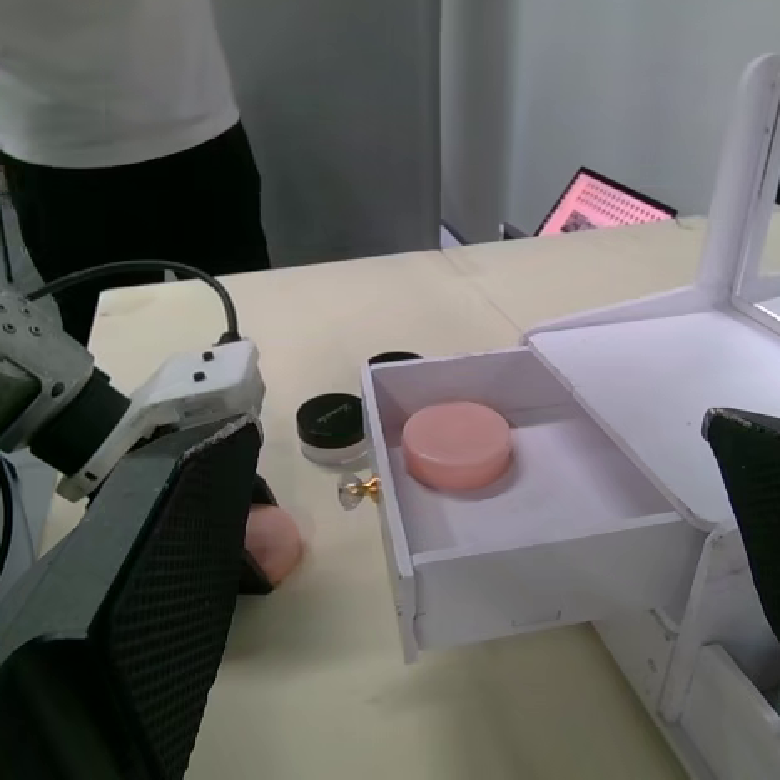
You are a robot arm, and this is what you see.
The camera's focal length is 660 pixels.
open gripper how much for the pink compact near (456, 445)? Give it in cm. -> ~5.1 centimetres
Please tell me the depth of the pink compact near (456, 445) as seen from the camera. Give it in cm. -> ~31.2 centimetres
